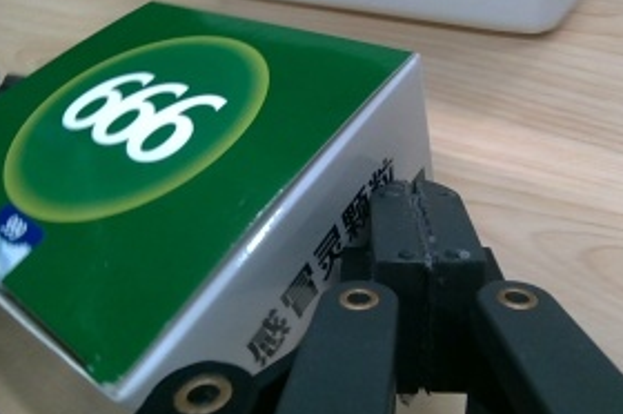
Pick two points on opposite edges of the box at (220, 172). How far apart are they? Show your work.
Real size ≈ 8.6 cm
Opposite edges: (10, 313), (403, 51)
Size in the image = √((403 − 10)² + (313 − 51)²) = 472 px
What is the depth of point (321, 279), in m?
0.095
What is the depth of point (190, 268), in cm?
8.8
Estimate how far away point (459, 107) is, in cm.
19.4
